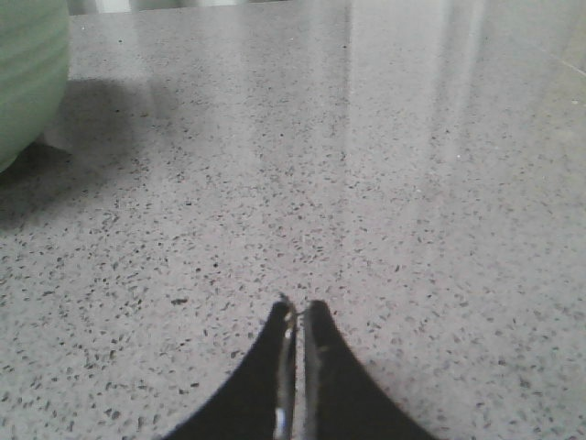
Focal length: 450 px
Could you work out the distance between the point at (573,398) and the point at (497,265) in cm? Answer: 6
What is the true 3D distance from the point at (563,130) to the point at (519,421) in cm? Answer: 21
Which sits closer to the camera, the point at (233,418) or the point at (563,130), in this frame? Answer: point at (233,418)
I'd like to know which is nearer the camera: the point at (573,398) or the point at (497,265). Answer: point at (573,398)
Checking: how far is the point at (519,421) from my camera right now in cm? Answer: 14
